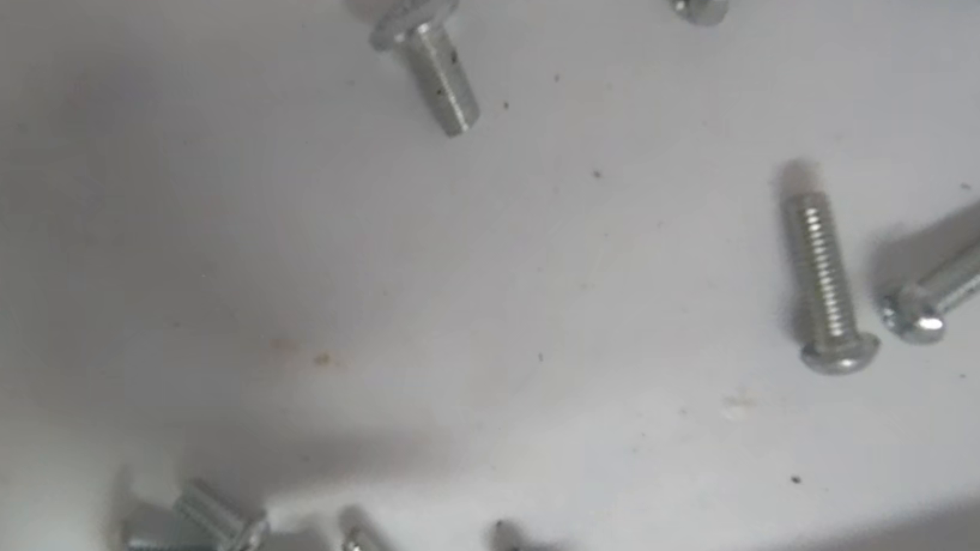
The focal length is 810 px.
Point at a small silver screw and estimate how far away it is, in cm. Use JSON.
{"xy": [841, 350], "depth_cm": 10.7}
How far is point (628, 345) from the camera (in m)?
0.109
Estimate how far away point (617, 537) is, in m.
0.117
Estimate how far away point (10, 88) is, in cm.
9.4
